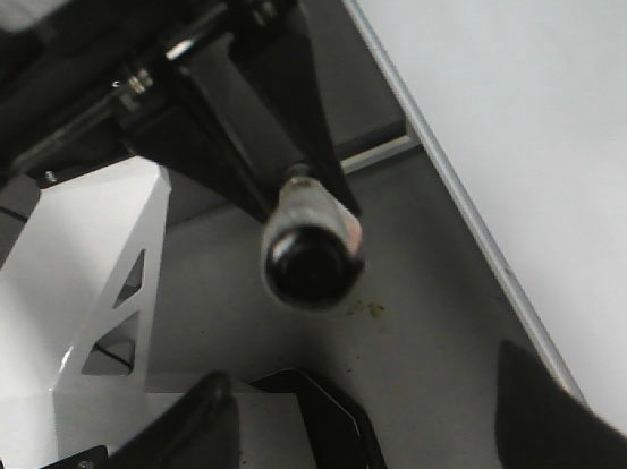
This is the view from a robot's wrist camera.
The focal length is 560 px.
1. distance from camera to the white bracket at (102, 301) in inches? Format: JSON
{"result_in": 18.6}
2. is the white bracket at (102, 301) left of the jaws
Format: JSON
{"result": true}
